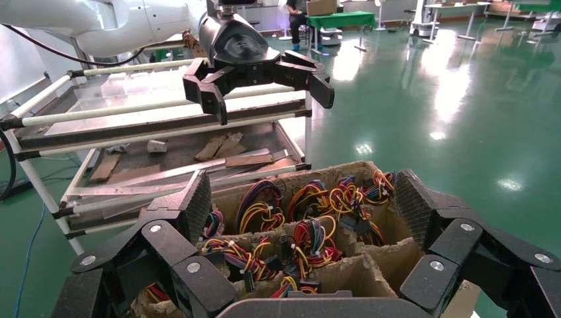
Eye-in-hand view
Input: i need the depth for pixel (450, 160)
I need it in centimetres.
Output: 212.6 centimetres
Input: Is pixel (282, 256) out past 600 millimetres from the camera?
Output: no
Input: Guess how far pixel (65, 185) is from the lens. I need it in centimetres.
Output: 211.4 centimetres
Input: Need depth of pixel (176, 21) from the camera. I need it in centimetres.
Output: 51.3 centimetres
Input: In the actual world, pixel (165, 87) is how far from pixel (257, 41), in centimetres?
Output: 111.7 centimetres
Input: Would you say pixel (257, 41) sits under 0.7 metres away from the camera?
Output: yes
